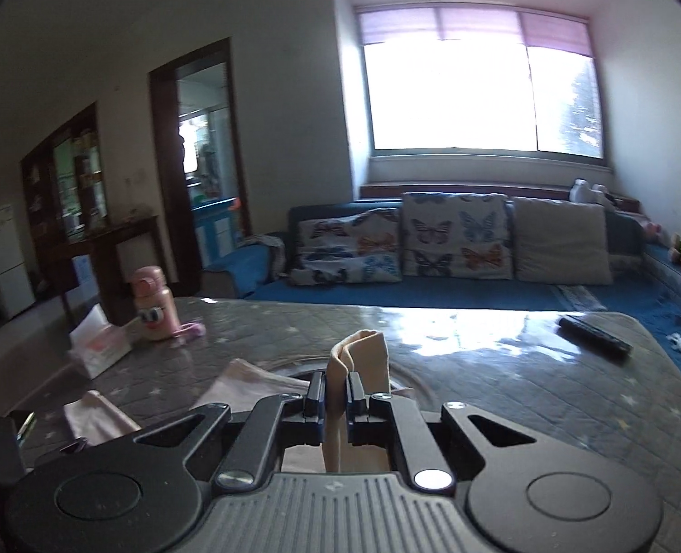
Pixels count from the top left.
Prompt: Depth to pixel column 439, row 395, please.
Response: 41.7 cm, roughly.

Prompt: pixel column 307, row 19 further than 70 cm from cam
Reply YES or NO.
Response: YES.

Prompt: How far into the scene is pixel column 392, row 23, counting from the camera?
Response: It's 220.7 cm away.

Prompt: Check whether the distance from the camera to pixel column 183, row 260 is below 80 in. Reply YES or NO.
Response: NO.

